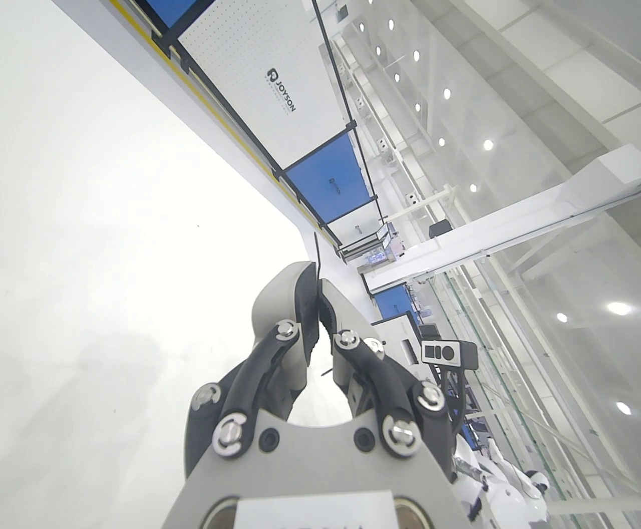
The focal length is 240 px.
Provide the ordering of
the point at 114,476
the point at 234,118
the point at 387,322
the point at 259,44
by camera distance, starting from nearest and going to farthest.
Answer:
the point at 114,476, the point at 387,322, the point at 259,44, the point at 234,118

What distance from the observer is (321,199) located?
127.60 inches

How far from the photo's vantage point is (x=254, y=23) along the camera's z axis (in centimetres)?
153.3

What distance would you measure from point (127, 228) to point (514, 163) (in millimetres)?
4427

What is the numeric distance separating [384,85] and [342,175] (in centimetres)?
354.5

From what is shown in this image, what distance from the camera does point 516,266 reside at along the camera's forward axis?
3.70 meters

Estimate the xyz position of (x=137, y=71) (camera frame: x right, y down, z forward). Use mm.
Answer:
(-1009, -1173, 1243)

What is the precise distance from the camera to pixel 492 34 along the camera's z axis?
2713mm

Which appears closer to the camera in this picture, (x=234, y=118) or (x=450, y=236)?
(x=234, y=118)

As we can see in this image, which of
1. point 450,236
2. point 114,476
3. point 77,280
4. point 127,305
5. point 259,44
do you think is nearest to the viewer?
point 114,476

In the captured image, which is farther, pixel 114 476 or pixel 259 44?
pixel 259 44

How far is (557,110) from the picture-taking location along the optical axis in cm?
243.6

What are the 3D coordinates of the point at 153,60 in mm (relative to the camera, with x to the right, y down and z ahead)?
(-1021, -1378, 1384)

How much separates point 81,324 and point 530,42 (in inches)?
176.21

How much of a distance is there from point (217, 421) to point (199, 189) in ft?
1.25

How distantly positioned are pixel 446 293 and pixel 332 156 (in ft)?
12.00

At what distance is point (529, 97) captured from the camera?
8.742ft

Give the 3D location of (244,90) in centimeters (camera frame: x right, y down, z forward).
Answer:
(-59.0, -156.5, 186.6)

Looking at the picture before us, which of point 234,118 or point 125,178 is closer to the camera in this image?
point 125,178

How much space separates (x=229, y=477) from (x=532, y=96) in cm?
432.8

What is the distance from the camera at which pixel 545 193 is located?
2567mm

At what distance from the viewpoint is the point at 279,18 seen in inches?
60.70

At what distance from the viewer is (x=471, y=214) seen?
417.2cm
